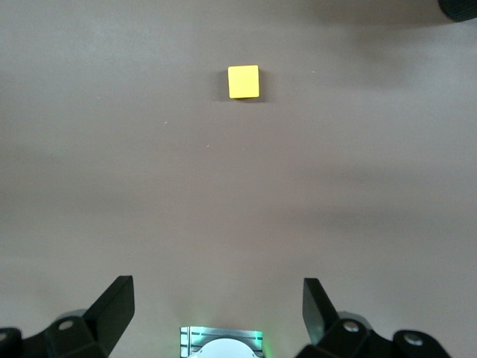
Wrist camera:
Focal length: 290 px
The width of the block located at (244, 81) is five centimetres.
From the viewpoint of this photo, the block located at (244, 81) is forty-seven centimetres away.
